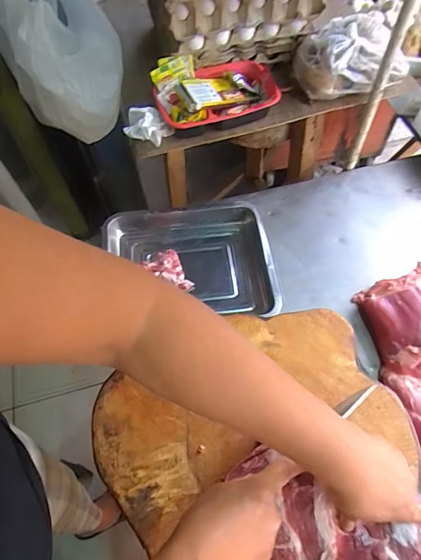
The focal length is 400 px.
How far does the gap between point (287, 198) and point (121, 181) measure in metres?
0.59

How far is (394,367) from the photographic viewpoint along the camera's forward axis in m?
0.63

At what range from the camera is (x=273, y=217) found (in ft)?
2.68

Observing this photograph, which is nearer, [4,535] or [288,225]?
[4,535]

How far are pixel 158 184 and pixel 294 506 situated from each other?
1600 mm

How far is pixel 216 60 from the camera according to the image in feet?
2.51

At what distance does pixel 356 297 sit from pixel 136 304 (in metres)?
0.55

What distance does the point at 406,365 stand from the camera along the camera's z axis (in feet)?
2.03

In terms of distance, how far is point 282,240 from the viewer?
0.77 meters

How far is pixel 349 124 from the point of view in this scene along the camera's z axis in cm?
151.6

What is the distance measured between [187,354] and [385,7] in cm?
109.2

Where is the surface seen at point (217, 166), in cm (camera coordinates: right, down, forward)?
(2.6, -41.3, 143.8)

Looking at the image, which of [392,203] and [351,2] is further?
[351,2]

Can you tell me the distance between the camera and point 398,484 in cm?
35.1

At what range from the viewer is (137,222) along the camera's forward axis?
776mm

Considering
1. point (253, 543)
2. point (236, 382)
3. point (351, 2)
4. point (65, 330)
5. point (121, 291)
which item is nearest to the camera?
point (65, 330)

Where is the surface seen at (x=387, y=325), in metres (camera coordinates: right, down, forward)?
(0.289, 0.075, 0.647)

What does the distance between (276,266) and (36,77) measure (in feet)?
1.77

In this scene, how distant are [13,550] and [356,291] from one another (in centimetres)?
61.9

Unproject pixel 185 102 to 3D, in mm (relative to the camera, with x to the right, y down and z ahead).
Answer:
(-43, -311, 693)

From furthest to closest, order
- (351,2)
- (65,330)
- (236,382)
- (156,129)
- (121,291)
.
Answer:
(351,2) > (156,129) > (236,382) > (121,291) > (65,330)

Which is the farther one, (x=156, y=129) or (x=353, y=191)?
(x=353, y=191)

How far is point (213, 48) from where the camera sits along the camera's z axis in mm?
742
